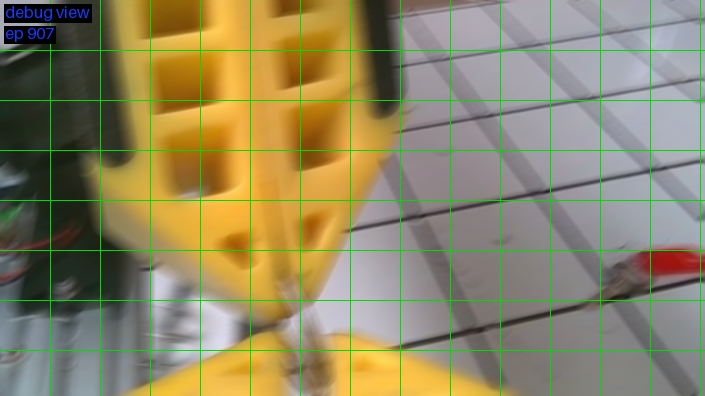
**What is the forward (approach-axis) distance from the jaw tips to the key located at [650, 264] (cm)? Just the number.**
24.6

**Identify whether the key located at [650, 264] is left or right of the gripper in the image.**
right

